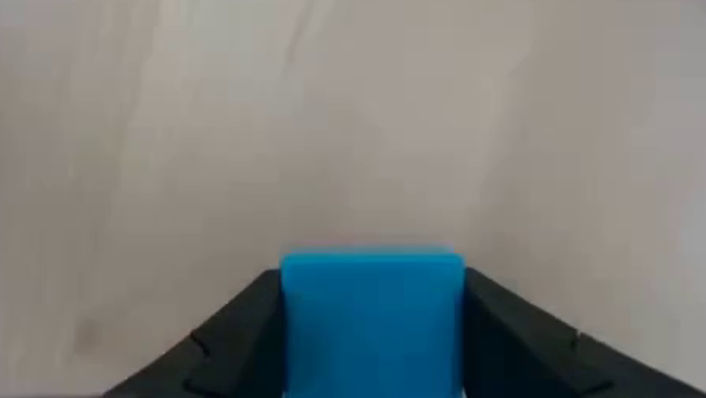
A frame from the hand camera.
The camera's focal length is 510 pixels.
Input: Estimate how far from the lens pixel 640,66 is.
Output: Approximately 14.7 cm
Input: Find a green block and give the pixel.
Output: Not visible
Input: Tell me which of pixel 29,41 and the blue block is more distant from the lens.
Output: Pixel 29,41
